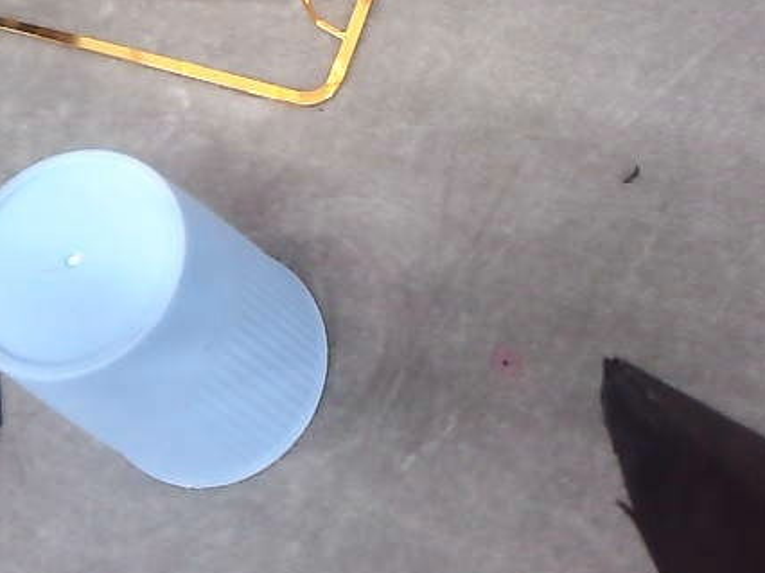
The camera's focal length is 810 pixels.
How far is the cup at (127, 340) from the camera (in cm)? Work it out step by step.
Actual size ≈ 6.0 cm
Opposite edges: (72, 419), (216, 215)
Apparent size = √((216 - 72)² + (419 - 215)²) = 250 px
Distance from the camera = focal length × actual size / apparent size = 810 × 6.0 / 250 = 19.4 cm
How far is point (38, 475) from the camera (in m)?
0.279
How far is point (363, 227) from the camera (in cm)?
29.3
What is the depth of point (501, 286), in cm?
27.5
